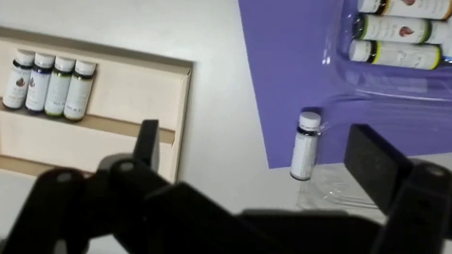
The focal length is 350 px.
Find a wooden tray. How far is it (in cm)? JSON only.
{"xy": [136, 90], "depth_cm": 42.1}
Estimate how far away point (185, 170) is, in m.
0.453
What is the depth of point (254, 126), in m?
0.417
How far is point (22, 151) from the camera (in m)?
0.478
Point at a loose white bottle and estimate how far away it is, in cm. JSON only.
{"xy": [304, 148], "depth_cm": 39.4}
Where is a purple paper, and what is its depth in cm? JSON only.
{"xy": [284, 17], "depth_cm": 36.6}
